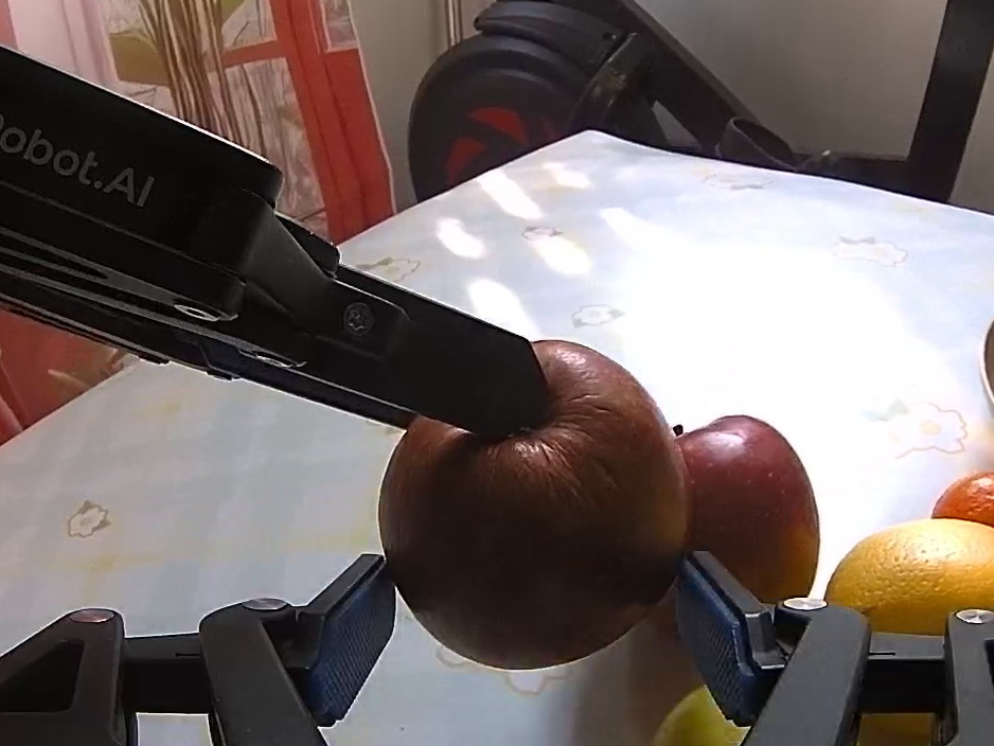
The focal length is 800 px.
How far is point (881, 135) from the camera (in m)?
1.053
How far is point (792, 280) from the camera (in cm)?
39.7
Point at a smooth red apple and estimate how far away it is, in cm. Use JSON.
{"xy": [533, 546], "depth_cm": 12.3}
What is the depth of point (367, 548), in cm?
27.2
